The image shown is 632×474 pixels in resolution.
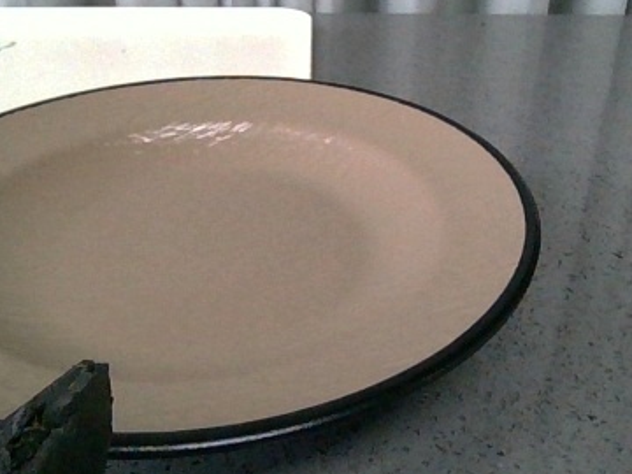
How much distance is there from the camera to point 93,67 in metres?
0.51

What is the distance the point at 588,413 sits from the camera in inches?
8.44

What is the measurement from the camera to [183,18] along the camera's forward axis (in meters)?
0.60

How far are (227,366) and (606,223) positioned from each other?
19.4 centimetres

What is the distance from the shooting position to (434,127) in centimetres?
28.3

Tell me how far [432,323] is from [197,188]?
0.15m

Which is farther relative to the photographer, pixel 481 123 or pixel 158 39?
pixel 158 39

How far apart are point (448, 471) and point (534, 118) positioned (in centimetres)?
29.1

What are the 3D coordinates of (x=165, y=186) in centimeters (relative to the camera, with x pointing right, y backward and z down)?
(-6.5, -30.2, -2.2)

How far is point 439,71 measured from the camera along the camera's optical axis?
0.51 meters

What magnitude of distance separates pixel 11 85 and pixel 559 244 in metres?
0.38

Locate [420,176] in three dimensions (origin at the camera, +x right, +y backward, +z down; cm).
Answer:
(4.0, -26.9, -2.3)

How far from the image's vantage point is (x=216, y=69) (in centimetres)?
50.8

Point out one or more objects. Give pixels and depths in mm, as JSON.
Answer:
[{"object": "plate", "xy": [201, 253], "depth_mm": 267}]

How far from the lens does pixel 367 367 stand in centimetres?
16.9

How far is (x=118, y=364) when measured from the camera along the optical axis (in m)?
0.22

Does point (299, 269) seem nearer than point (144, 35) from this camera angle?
Yes

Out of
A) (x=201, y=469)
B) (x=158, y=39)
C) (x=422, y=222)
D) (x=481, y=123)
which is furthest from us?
(x=158, y=39)
